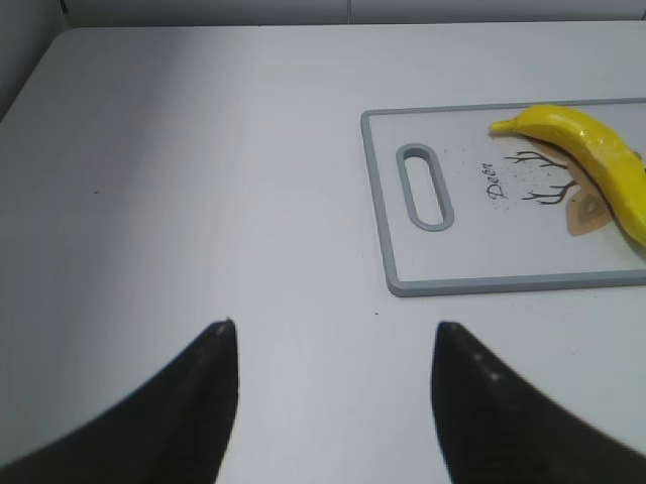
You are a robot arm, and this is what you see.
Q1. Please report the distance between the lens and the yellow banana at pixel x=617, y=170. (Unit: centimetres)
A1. About 42.4 centimeters from the camera.

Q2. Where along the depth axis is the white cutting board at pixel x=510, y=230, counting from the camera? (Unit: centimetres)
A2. Maybe 41.9 centimeters.

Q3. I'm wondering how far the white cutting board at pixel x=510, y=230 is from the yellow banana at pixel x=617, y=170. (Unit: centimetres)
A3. About 10.5 centimeters.

